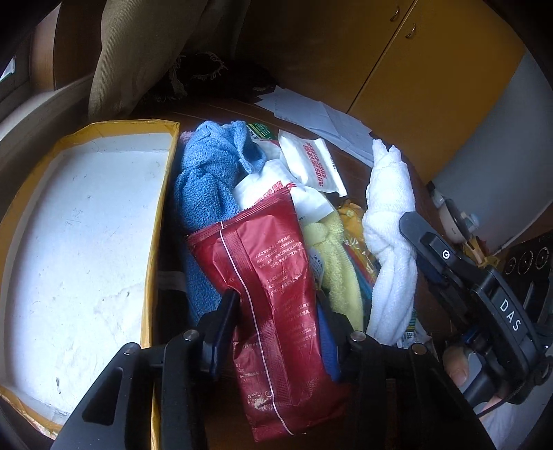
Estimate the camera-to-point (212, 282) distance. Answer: 135 millimeters
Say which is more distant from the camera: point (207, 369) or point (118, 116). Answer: Point (118, 116)
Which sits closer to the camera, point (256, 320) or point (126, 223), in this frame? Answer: Point (256, 320)
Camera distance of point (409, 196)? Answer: 124 millimeters
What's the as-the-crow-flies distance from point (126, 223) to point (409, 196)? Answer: 232 millimeters
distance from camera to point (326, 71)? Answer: 462 millimeters
